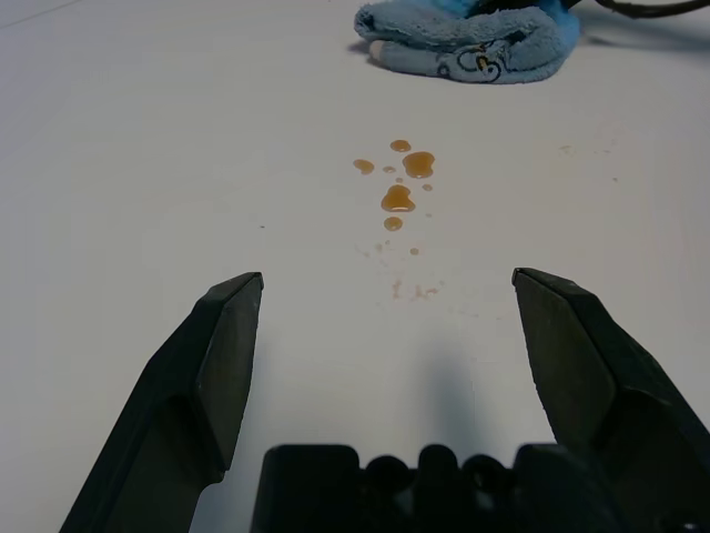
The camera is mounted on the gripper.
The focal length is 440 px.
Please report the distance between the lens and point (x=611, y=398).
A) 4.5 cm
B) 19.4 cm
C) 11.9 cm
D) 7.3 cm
D

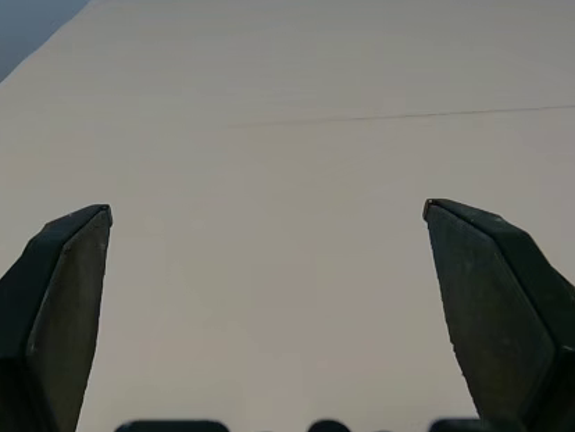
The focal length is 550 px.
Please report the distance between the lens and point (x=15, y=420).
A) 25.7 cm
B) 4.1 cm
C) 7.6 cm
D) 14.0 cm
C

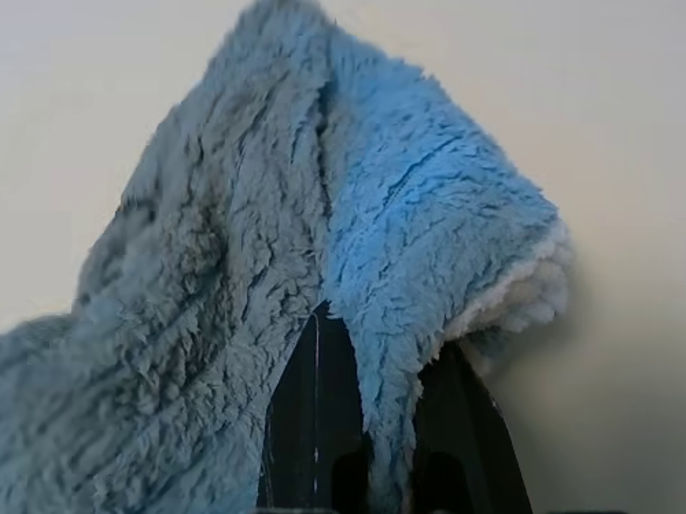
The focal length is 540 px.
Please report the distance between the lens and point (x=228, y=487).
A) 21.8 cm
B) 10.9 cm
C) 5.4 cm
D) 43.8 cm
B

